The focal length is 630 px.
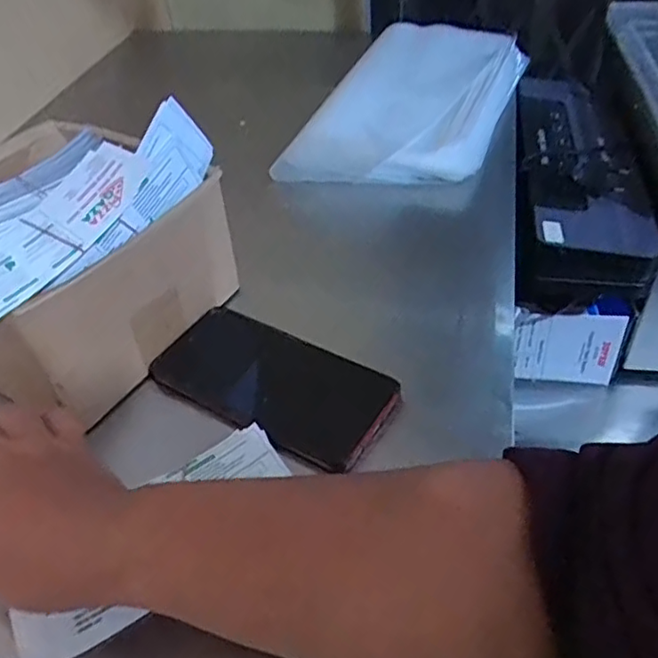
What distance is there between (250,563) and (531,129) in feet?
1.836

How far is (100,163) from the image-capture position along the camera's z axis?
1.331ft

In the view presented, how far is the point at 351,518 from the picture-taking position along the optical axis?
0.287 m

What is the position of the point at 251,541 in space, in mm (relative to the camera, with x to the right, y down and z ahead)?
(-34, 92, 276)

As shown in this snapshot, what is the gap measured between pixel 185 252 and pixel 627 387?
1.613 ft

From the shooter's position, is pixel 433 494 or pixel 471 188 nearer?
pixel 433 494

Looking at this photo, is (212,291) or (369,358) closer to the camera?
(212,291)

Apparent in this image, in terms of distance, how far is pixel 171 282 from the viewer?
0.442 metres

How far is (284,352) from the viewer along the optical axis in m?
0.478

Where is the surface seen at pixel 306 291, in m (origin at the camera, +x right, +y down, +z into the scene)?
(-0.024, -0.041, 0.682)

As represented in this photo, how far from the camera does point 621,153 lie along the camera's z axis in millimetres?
599

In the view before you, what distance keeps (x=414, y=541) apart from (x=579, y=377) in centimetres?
45.5

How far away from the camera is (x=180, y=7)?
3.538ft

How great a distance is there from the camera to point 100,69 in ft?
2.968

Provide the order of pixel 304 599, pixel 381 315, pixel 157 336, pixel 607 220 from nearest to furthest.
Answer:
pixel 304 599, pixel 157 336, pixel 607 220, pixel 381 315

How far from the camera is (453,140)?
61.9cm

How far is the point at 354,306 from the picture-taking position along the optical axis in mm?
664

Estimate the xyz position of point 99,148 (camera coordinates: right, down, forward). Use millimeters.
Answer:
(-150, -118, 415)

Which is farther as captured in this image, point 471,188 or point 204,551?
point 471,188

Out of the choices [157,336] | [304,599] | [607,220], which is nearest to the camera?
[304,599]

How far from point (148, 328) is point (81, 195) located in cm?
9.8

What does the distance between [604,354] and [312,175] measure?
0.346m

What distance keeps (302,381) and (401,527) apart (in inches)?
8.50
